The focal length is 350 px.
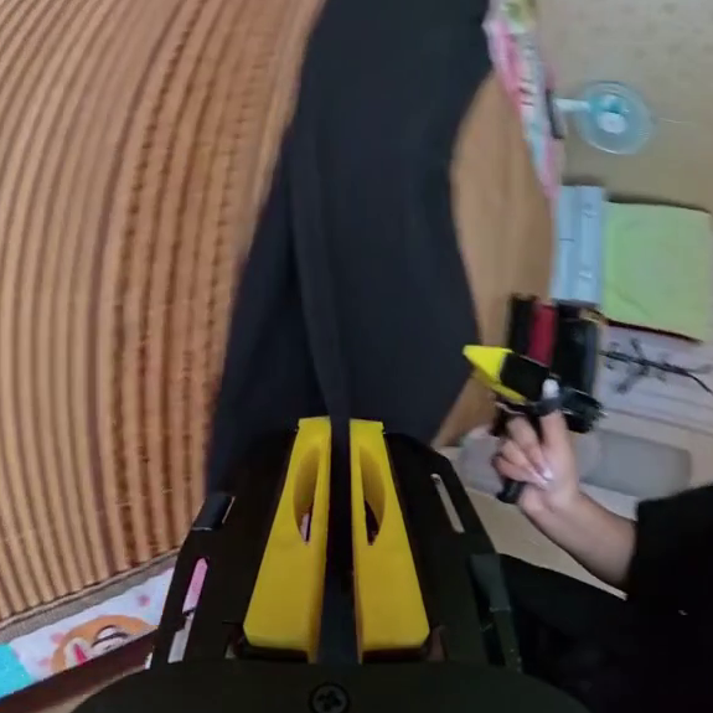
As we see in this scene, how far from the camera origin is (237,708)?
3.3cm

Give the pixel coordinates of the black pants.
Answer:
(372, 181)

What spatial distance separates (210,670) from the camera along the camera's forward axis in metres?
0.038

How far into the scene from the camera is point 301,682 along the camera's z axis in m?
0.038

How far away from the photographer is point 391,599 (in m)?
0.060

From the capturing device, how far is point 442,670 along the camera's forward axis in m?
0.041

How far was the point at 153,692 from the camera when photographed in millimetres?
32

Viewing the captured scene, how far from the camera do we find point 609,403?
2.253 meters
